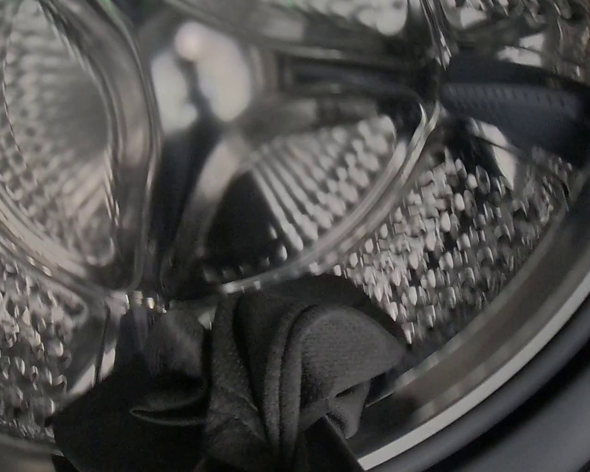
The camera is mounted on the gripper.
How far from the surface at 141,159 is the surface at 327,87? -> 16.7 centimeters
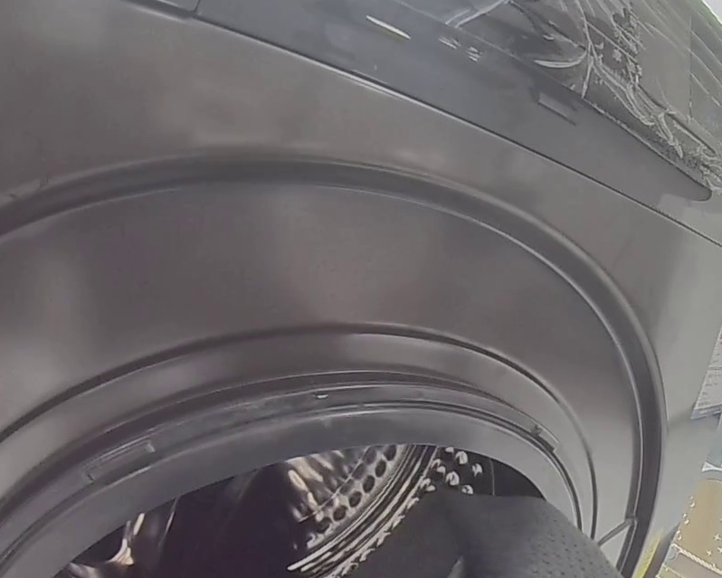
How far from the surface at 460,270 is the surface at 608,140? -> 8.0 centimeters
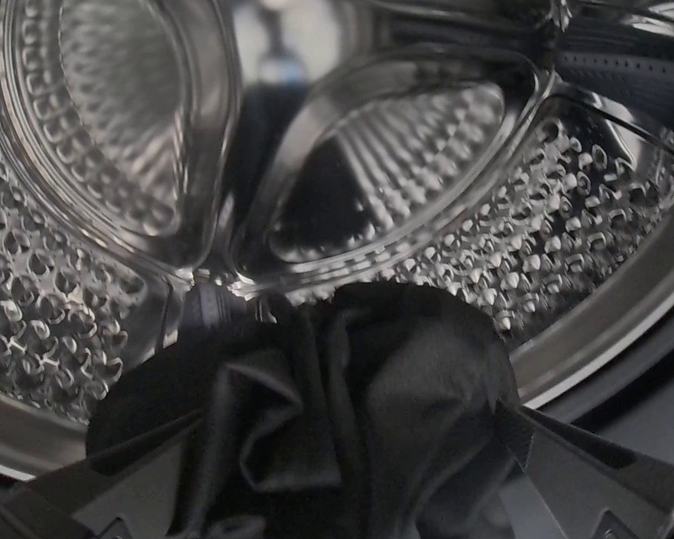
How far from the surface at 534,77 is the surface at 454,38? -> 10.8 centimeters
